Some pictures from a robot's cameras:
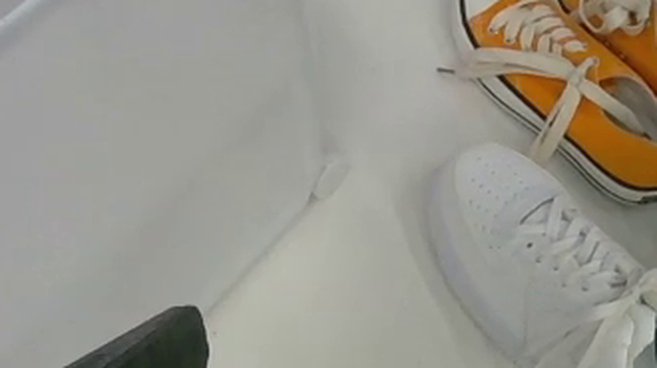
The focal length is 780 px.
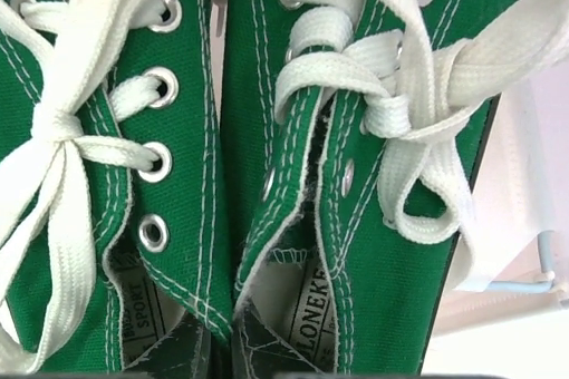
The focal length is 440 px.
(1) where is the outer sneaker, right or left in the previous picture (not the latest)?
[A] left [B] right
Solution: B
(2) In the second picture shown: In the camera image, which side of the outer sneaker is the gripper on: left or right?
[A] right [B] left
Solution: A
